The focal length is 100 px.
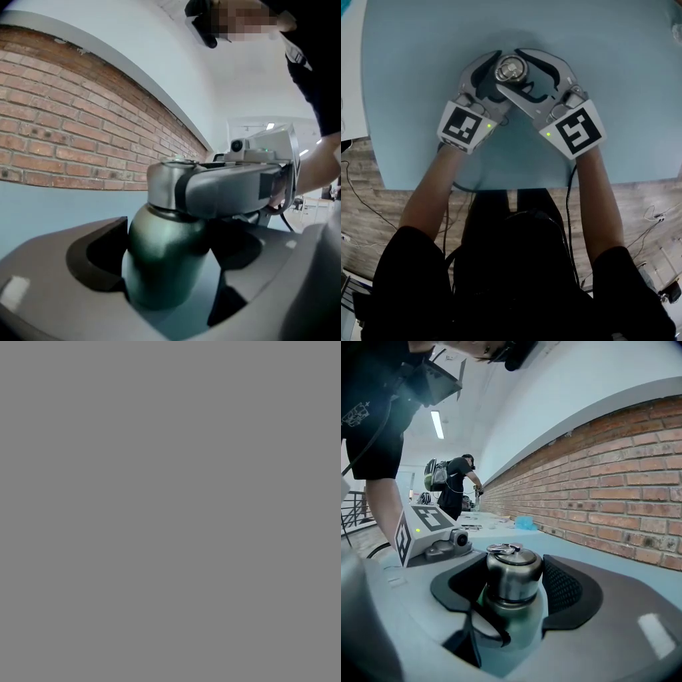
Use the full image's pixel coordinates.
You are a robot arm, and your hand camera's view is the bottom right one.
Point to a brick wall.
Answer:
[650, 488]

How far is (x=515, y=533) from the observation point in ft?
2.076

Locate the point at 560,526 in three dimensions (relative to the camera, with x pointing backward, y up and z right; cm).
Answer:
(-56.5, -9.1, 28.9)

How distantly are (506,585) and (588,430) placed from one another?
0.709m

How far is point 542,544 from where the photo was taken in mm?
469

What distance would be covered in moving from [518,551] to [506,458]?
1.164 meters

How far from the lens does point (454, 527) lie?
0.148m

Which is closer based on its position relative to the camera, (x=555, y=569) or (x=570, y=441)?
(x=555, y=569)

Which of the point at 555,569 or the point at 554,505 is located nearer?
the point at 555,569

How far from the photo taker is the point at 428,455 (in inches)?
103.99

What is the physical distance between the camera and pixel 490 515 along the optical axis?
1379 millimetres

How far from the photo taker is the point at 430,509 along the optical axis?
0.453 feet

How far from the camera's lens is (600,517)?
35.4 centimetres

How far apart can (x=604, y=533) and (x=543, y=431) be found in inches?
25.73

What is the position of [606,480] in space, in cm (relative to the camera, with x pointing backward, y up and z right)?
(-32.9, 13.4, 41.5)

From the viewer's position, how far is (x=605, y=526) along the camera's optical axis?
332mm

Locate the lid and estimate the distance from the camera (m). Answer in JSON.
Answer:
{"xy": [515, 575], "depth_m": 0.071}

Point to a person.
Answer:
(455, 484)

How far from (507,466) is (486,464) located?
1.167m

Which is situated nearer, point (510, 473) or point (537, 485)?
point (537, 485)
